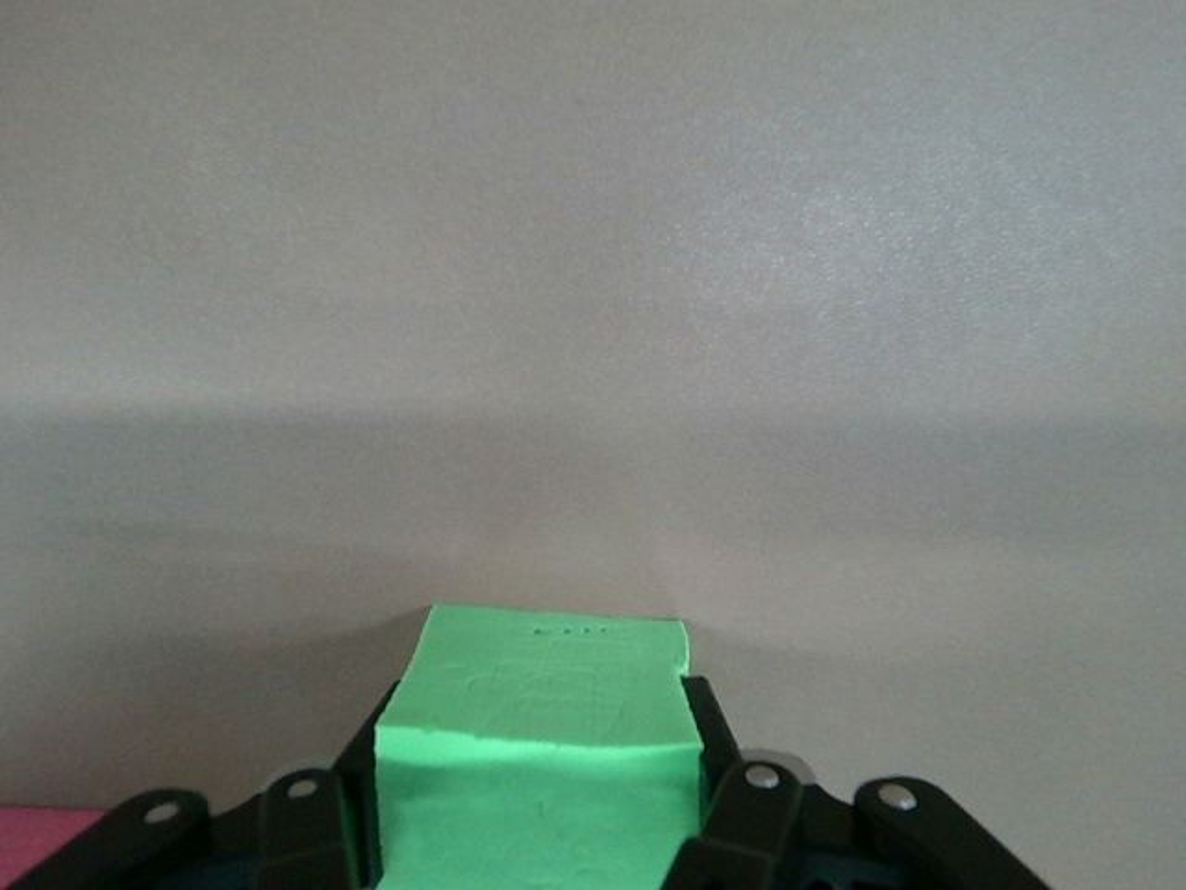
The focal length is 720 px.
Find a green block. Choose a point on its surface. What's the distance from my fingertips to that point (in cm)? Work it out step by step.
Where the fingertips would meet: pixel (549, 709), depth ≈ 16.4 cm
Green block: pixel (538, 740), depth ≈ 11.9 cm
Ahead = object depth − fingertip depth = 11.9 − 16.4 = -4.5 cm
Right of the fingertips ≈ 0.1 cm
Down from the fingertips ≈ -1.1 cm
Total distance = √(ahead² + right² + down²) = √((-4.5)² + 0.1² + (-1.1)²) = 4.6 cm
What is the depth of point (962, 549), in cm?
17.9
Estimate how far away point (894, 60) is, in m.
0.162
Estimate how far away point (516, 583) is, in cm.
17.6
